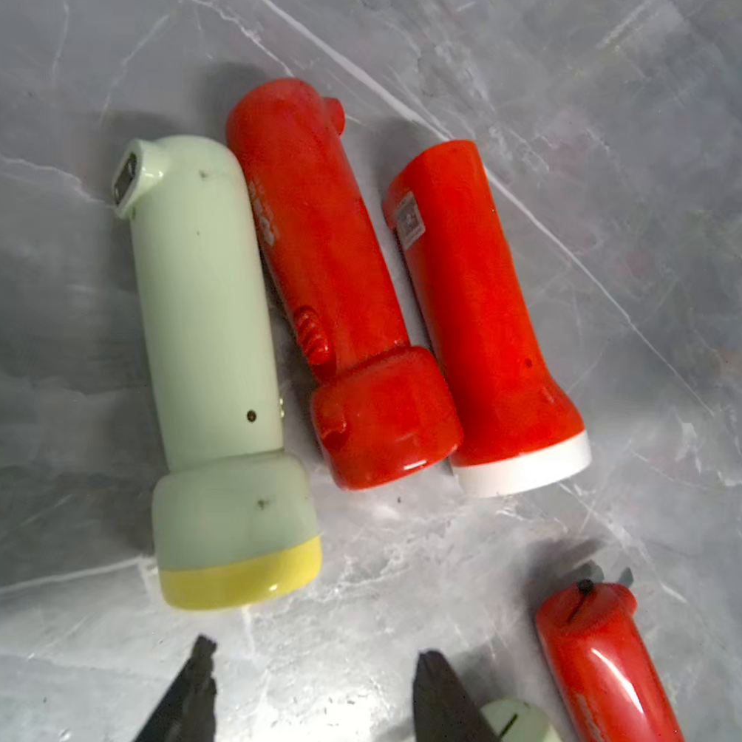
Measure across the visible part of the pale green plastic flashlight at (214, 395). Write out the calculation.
Actual size ≈ 11.6 cm
Opposite edges: (176, 136), (246, 603)
Apparent size = √((246 − 176)² + (603 − 136)²) = 472 px
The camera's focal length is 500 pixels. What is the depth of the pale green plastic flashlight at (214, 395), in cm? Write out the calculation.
Distance from the camera = focal length × actual size / apparent size = 500 × 11.6 / 472 = 12.3 cm
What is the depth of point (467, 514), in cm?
20.1
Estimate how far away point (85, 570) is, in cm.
14.6
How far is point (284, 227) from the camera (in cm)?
14.8
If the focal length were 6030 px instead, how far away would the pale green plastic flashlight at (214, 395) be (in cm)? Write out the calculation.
Distance from the camera = focal length × actual size / apparent size = 6030 × 11.6 / 472 = 148.2 cm
